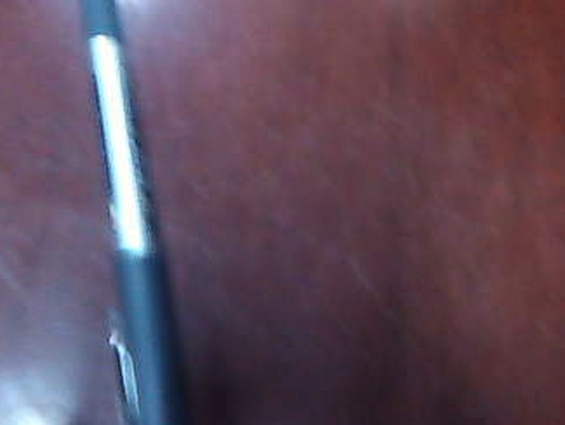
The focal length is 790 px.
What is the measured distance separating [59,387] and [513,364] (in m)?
0.110

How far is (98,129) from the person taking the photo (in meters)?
0.206

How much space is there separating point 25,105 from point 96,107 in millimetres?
18

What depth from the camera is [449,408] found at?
198 mm

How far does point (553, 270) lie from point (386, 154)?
5.3 cm

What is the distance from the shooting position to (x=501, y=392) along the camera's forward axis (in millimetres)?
200

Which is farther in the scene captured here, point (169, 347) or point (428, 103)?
point (428, 103)

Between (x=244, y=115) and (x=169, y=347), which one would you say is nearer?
(x=169, y=347)

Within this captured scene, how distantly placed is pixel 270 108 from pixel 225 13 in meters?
0.031

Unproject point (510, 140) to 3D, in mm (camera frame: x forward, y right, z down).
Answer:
(219, 64, -20)

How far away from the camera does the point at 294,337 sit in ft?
0.648

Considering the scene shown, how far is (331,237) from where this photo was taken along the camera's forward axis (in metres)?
0.205

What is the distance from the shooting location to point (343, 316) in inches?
7.89

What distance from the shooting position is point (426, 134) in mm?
216

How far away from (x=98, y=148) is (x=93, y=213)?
0.056ft

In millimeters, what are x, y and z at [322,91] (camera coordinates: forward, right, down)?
(216, 11, -33)

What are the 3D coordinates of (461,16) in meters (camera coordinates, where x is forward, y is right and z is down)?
(0.228, 0.053, -0.058)

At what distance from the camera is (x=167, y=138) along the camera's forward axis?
0.681 feet

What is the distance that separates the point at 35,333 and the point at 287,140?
7.9 centimetres

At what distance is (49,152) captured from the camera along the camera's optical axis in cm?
20.3
